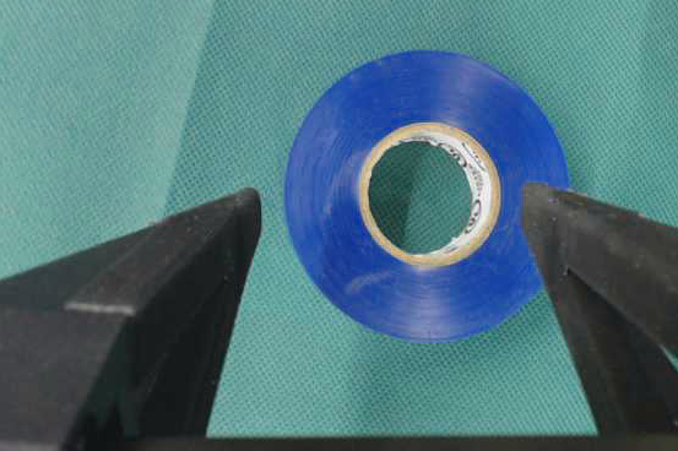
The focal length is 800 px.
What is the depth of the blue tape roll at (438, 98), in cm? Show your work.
Real span: about 7.4 cm
Opposite edges: (383, 332), (461, 56)
Span in pixels = sqrt((461 - 383)^2 + (332 - 56)^2) = 287 px
Depth = focal length * real span / span in pixels = 800 * 7.4 / 287 = 20.6 cm
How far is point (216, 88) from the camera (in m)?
0.219
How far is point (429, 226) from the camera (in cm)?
22.2
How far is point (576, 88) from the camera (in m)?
0.230
